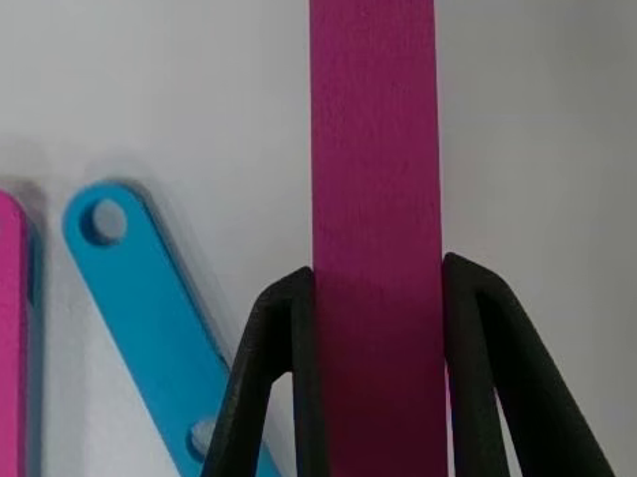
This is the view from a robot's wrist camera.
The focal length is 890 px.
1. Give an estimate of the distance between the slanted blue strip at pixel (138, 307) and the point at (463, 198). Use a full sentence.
The distance of the slanted blue strip at pixel (138, 307) from the point at (463, 198) is about 0.071 m.
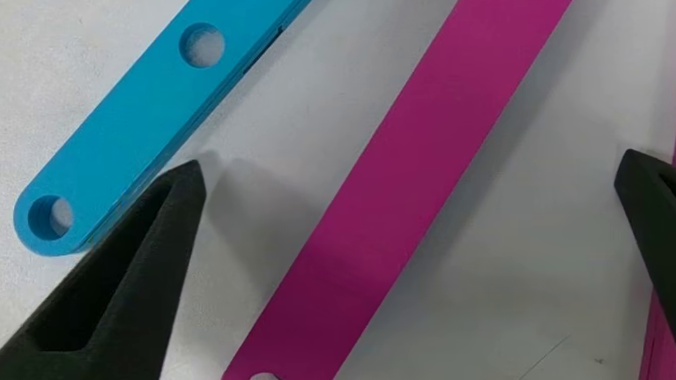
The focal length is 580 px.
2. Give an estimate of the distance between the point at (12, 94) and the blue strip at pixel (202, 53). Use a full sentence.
The distance of the point at (12, 94) from the blue strip at pixel (202, 53) is about 0.047 m.
